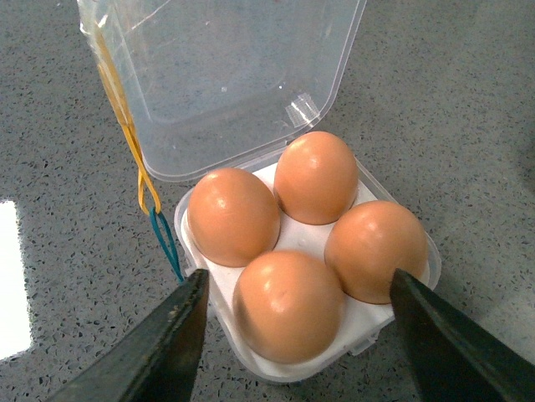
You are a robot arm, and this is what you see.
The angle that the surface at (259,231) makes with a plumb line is 32°.
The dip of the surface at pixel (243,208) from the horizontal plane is 35°.
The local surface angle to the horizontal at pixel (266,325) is 45°.
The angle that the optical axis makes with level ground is 54°.
